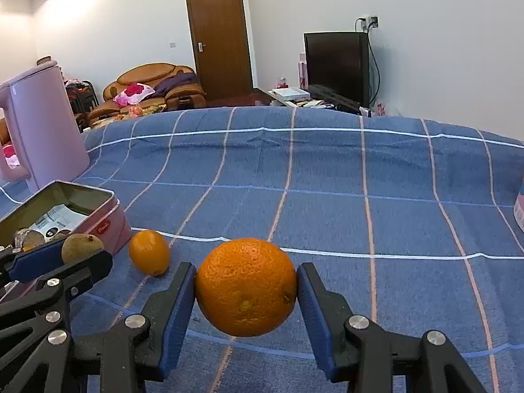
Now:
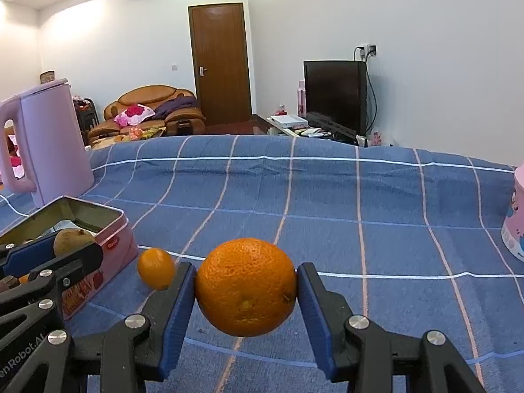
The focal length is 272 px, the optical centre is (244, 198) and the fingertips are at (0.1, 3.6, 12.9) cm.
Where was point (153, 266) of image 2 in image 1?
[145, 250]
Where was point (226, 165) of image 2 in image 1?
[223, 139]
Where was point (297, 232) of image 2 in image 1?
[299, 209]
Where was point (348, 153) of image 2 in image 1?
[352, 123]
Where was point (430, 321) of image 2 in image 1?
[443, 307]
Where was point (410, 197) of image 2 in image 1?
[419, 170]
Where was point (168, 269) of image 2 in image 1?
[161, 253]
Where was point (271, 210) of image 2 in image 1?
[272, 184]
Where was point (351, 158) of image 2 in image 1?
[355, 129]
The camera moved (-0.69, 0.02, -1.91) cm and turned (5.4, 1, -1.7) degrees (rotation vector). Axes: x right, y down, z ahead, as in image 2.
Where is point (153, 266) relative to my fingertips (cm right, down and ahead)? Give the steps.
Same point in image 1: (145, 250)
Lens distortion: small
With the camera's turn undone = (145, 250) rotated by (-5.4, -1, 1.7) degrees = (135, 274)
Disparity in x = 135 − 153 = -18 px
Pixels from centre = 135 − 244 = -109 px
Depth = (focal length × move right − pixels from centre × move ahead) ÷ disparity = (272 × (-0.69) − (-109) × (-1.91)) ÷ (-18) = (-187.68 − 208.19) ÷ (-18) = -395.87 ÷ (-18) = 22.0 cm
Right of the camera ≈ -7.8 cm
Down from the camera ≈ 5.9 cm
From the fingertips = (right, down, depth) − fingertips = (-7.8, 5.9, 22.0) − (0.1, 3.6, 12.9) = (-7.9, 2.3, 9.1) cm
Between the fingers? no
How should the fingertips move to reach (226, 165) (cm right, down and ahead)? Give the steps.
Same point in image 1: (223, 139)
Lens distortion: small
With the camera's turn undone = (223, 139) rotated by (-5.4, -1, 1.7) degrees = (220, 165)
Disparity in x = 220 − 226 = -6 px, too small to triangulate
Depth ≈ 38.2 cm
Right of the camera = (x − centre x) × depth ÷ focal length = (226 − 244) × 38.2 ÷ 272 = -2.5 cm
Down from the camera = (y − centre y) × depth ÷ focal length = (165 − 198) × 38.2 ÷ 272 = -4.6 cm
From the fingertips = (right, down, depth) − fingertips = (-2.5, -4.6, 38.2) − (0.1, 3.6, 12.9) = (-2.6, -8.2, 25.3) cm
Between the fingers? no
